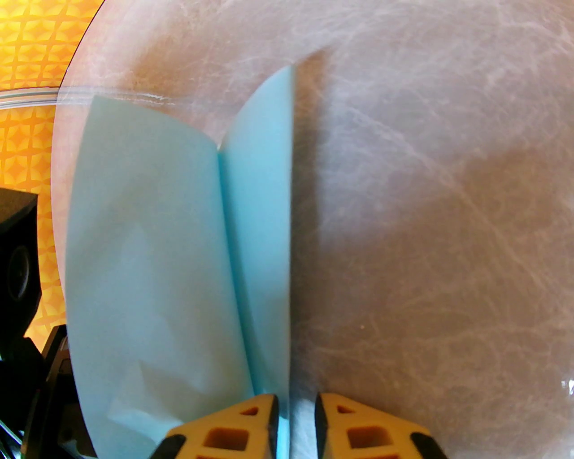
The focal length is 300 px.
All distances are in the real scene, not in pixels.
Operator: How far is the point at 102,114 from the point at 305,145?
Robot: 6.1 centimetres or so.
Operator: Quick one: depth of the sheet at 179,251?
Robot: I'd say 8.0 centimetres.
